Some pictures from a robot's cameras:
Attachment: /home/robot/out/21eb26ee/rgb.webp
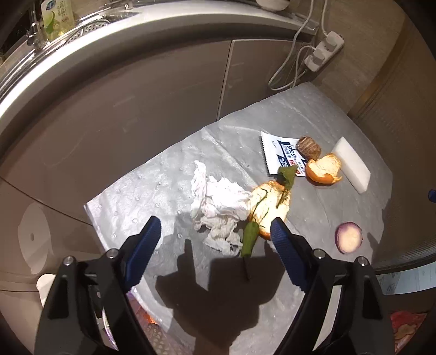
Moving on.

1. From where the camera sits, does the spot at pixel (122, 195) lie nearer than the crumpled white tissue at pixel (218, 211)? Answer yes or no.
No.
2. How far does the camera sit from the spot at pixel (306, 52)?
Roughly 35.1 centimeters.
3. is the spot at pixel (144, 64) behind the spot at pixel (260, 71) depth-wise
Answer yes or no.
No.
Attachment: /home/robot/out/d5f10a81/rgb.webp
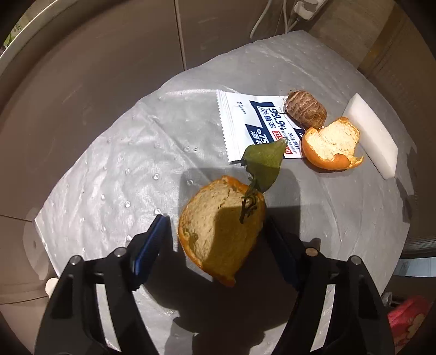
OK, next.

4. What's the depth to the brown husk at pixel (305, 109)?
Roughly 12.1 centimeters.
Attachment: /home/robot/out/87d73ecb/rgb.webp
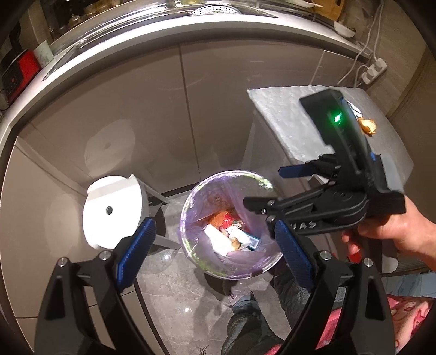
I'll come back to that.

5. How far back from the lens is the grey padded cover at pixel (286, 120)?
Roughly 30.5 centimeters.
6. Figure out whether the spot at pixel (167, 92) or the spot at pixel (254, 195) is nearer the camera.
The spot at pixel (167, 92).
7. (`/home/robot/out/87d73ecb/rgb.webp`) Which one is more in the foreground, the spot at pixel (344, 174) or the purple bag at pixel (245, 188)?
The spot at pixel (344, 174).
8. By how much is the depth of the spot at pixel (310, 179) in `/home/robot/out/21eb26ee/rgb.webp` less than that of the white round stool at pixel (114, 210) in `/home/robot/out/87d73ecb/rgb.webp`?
28.1 centimeters.
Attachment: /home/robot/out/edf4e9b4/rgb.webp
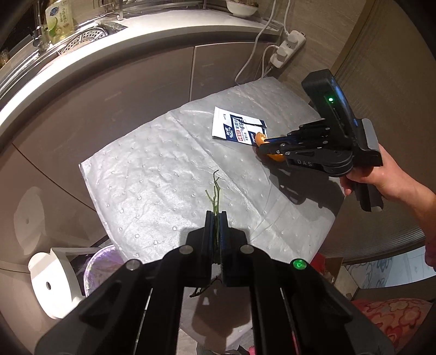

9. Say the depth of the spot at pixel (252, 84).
Roughly 41.0 centimeters.
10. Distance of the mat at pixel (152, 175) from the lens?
Roughly 25.0 centimeters.
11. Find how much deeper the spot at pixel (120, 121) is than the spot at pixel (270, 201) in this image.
Roughly 7.3 centimeters.
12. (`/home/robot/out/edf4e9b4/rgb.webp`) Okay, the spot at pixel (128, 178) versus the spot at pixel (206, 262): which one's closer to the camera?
The spot at pixel (206, 262).
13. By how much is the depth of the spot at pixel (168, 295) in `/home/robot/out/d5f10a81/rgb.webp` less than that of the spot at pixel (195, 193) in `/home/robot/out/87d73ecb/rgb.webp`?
30.7 centimeters.
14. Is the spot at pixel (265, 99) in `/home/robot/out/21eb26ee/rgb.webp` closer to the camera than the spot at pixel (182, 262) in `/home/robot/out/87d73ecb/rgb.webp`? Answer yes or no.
Yes.
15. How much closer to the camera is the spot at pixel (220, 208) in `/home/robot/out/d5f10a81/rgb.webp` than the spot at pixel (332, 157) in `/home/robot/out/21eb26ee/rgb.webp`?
12.8 centimeters.
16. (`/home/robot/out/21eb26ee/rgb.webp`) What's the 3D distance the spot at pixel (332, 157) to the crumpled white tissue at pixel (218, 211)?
Roughly 21.6 centimeters.
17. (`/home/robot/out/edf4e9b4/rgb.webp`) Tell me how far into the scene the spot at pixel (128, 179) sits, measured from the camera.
Roughly 24.0 centimeters.
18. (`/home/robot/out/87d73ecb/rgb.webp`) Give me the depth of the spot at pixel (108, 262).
Roughly 6.3 centimeters.
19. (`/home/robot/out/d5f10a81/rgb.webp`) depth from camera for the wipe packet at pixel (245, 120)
Roughly 13.1 centimeters.
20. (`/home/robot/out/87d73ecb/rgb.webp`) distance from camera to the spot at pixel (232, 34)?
Roughly 27.4 centimeters.
